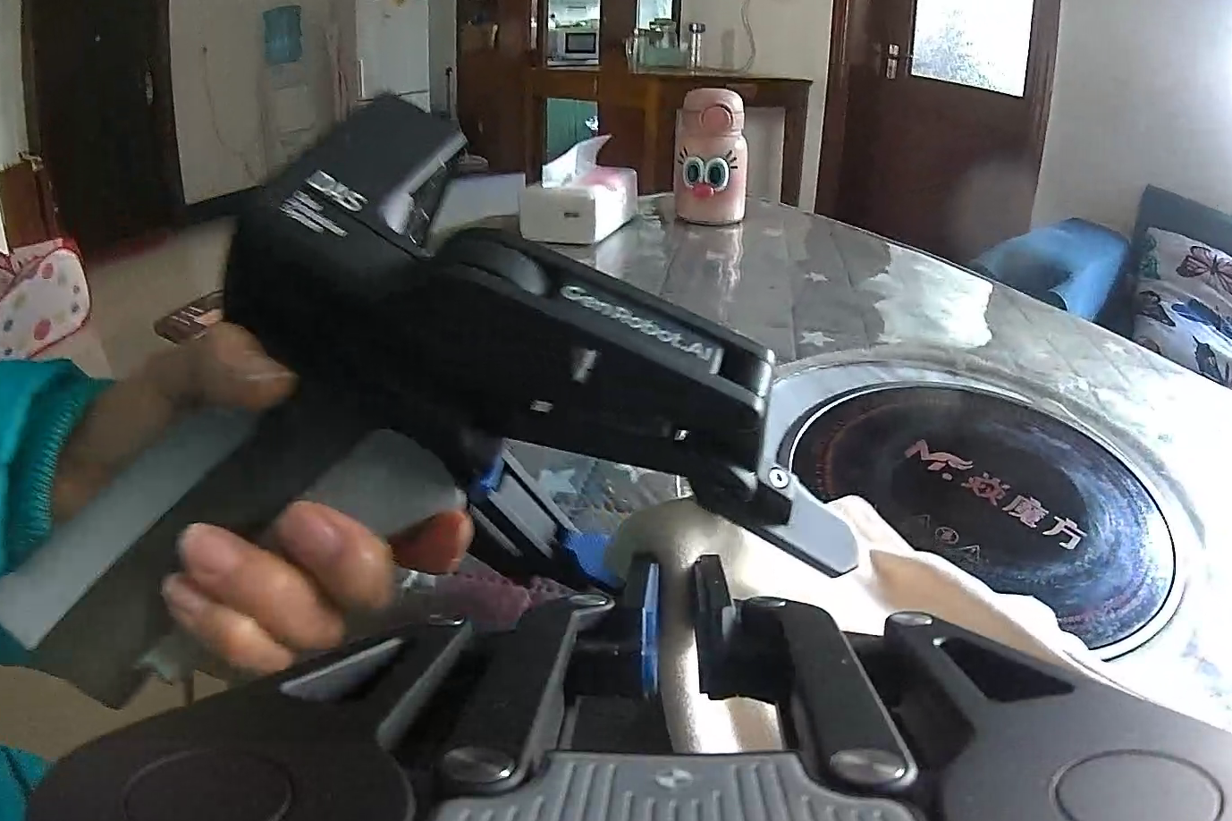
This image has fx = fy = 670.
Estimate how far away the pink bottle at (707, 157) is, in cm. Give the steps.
Physical size ≈ 7.9 cm
Edge pixels: (676, 157), (747, 158)
Size in pixels = √((747 − 676)² + (158 − 157)²) = 71 px
Depth = focal length × physical size ÷ size in pixels = 670 × 7.9 ÷ 71 = 74.5 cm
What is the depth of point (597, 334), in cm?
14.0
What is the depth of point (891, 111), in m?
2.263
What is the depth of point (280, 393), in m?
0.139
